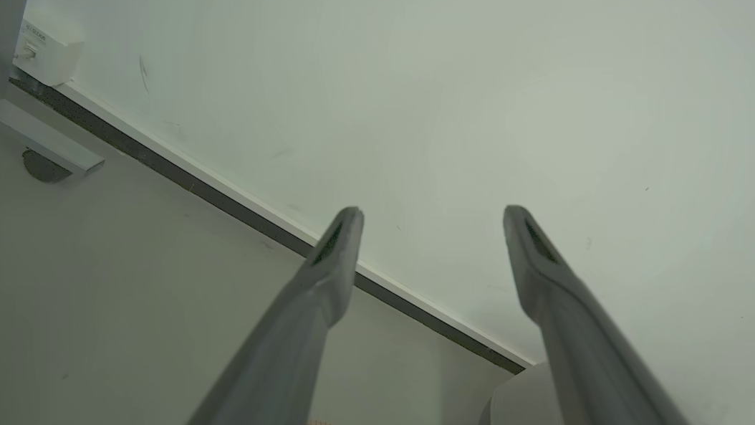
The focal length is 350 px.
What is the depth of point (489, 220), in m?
0.758
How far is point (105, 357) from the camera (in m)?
0.442
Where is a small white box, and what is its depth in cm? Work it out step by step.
Position in the image: (49, 43)
Opposite edges: (39, 82), (57, 17)
Apparent size = sqrt((57 - 39)**2 + (82 - 17)**2) = 67 px
Physical size ~ 11.3 cm
Depth = focal length * physical size / apparent size = 350 * 11.3 / 67 = 59.0 cm
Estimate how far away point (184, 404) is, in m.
0.462
